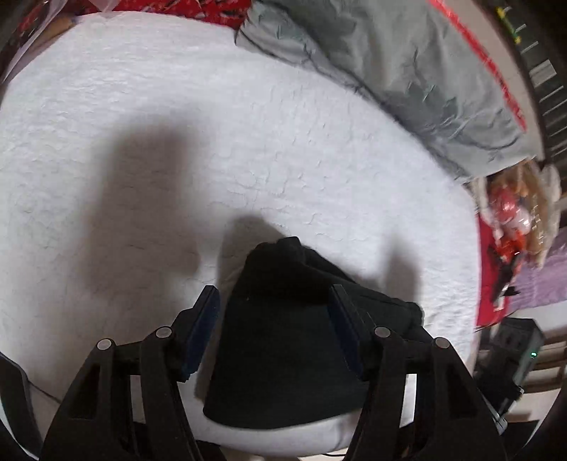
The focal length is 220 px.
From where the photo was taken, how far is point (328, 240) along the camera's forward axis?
19.9 centimetres

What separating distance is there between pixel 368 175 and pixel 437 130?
9.69 inches

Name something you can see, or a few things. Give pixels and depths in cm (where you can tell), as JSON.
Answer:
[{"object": "bagged toy", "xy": [517, 218]}, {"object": "black pants", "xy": [284, 340], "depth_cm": 12.3}, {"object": "white quilted bed", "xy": [177, 124], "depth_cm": 17.0}, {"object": "black box", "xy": [517, 351]}]

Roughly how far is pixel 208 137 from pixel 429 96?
1.159ft

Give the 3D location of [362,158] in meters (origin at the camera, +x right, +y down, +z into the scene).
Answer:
(0.111, -0.093, 0.246)

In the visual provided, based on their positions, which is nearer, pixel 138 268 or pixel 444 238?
pixel 138 268

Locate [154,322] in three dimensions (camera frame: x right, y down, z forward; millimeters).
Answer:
(-86, 64, 131)

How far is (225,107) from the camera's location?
192mm

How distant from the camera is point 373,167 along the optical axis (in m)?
0.251

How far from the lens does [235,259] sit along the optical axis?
0.164 meters

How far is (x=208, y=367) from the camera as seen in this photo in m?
0.139

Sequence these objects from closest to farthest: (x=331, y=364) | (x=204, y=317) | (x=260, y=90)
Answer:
(x=204, y=317) < (x=331, y=364) < (x=260, y=90)

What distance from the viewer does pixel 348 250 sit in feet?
0.675

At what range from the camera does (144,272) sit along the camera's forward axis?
0.136m

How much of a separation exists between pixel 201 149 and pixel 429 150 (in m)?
0.468

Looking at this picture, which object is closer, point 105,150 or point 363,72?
point 105,150

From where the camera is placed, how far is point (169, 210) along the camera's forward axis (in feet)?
0.501

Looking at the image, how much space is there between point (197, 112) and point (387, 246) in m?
0.252
